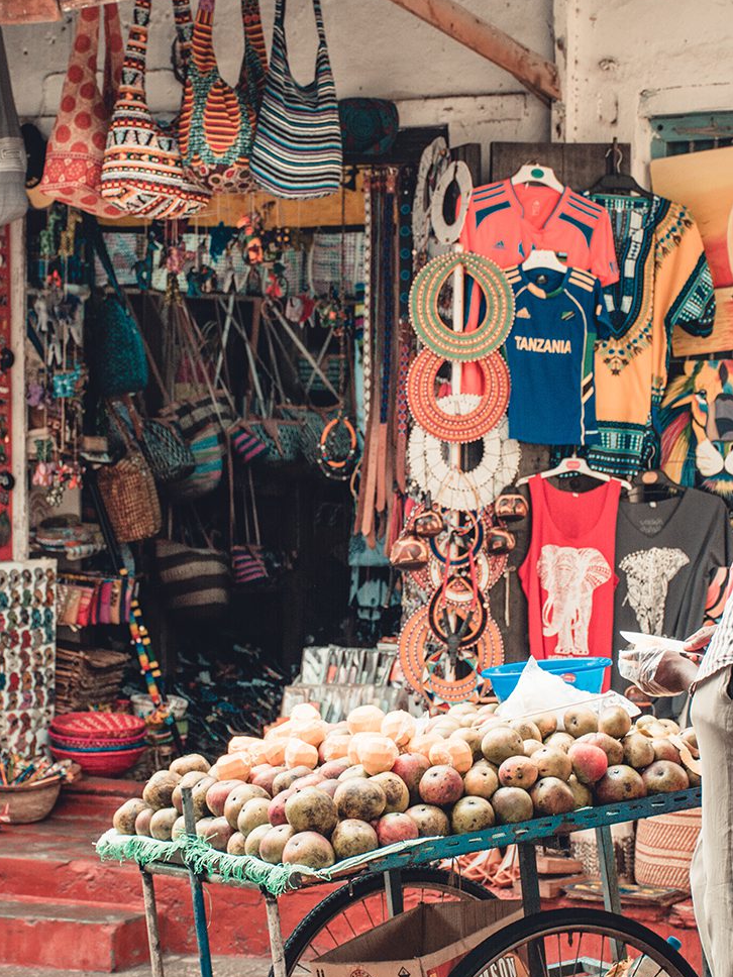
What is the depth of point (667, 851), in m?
5.63
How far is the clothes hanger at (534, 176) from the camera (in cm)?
615.6
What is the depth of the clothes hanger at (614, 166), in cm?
622.3
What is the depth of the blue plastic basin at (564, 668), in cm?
453.9
